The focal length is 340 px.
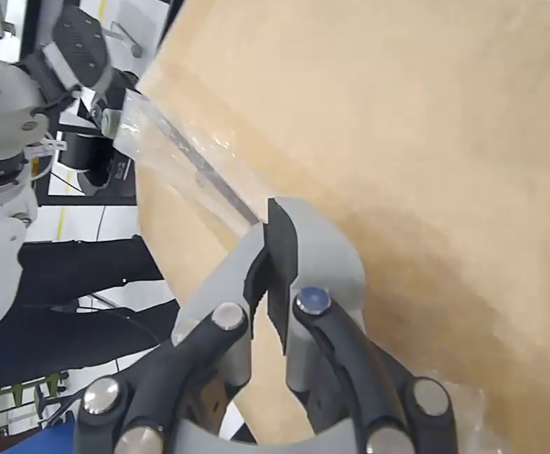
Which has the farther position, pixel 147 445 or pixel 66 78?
pixel 66 78

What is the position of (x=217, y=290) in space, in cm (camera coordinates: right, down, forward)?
(-1.7, 1.9, 9.5)

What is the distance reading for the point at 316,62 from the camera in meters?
0.147

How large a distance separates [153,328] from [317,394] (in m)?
1.000

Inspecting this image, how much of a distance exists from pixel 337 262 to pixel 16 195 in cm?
34.5

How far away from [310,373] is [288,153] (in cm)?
9.6

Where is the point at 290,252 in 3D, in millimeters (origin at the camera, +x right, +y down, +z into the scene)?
(3, 9, 96)

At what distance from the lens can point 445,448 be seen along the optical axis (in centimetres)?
6.3

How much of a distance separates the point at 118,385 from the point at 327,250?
0.182 ft

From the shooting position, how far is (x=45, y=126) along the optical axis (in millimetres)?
268

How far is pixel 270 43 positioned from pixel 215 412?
15.7 cm

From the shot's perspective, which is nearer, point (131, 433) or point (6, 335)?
point (131, 433)

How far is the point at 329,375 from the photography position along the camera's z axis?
75mm

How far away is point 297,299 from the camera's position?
81 mm

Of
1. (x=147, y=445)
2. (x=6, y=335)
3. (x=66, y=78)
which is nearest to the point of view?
(x=147, y=445)

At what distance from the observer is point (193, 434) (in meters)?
0.061

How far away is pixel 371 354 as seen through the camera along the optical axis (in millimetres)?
70

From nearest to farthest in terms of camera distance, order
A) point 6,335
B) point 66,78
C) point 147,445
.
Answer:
point 147,445
point 66,78
point 6,335

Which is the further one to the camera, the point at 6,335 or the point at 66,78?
the point at 6,335

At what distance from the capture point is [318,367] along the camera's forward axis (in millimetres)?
80

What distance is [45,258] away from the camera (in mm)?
834

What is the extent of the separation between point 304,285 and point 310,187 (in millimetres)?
67

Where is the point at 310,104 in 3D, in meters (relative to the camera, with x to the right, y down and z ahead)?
(0.014, -0.051, 0.147)
